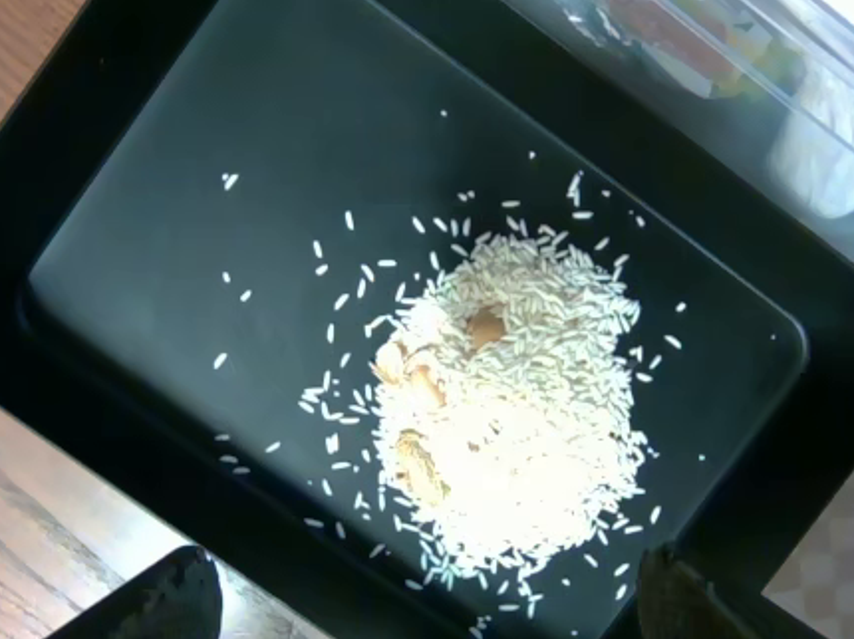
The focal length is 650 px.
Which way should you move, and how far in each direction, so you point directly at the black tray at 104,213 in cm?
left by 11.2 cm; up by 1.6 cm
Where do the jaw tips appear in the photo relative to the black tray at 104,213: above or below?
below
